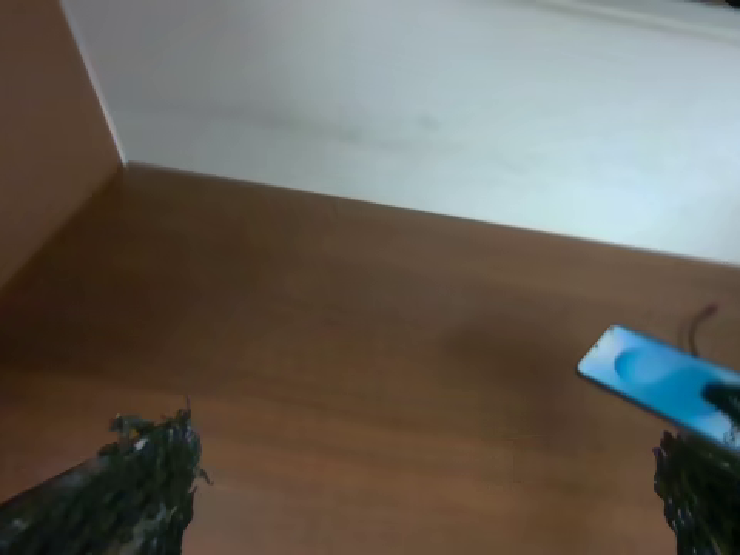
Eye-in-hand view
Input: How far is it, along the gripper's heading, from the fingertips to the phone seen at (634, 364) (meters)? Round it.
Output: 0.33 meters
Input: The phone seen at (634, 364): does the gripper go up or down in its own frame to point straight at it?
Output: down
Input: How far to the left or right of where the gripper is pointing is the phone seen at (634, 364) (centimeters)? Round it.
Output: 19 centimeters to the right
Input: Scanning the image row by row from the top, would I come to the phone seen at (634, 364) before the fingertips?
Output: yes
